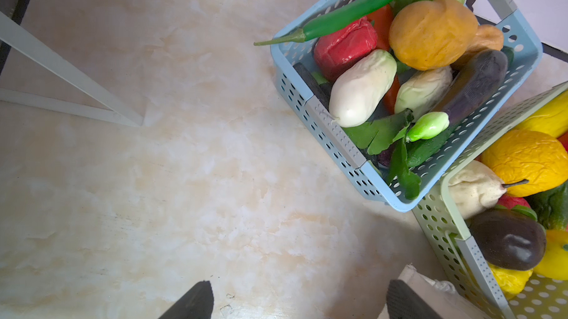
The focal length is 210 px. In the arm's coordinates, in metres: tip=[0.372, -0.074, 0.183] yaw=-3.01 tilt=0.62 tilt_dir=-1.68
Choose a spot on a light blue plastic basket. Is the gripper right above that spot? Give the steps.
Light blue plastic basket: pixel (322, 110)
Spot straight below the gripper: (272, 237)
Offset right in the picture ≈ 0.041 m
Offset up in the picture ≈ 0.122 m
Picture right, in the arm's axes = (cos(yaw), sin(yaw)) = (cos(-3.01), sin(-3.01)) = (-0.991, -0.131)
Picture up, in the arm's axes = (-sin(yaw), cos(yaw)) = (0.131, -0.991)
Move = offset right × picture right + offset up × picture up = 0.041 × (-0.991, -0.131) + 0.122 × (0.131, -0.991) = (-0.025, -0.126) m
Target = tip + move = (0.372, -0.074) + (-0.025, -0.126) = (0.347, -0.200) m
Distance to move = √((-0.025)² + (-0.126)²) = 0.128 m
Lined up (within 0.02 m)? 0.128 ≥ 0.02, so no
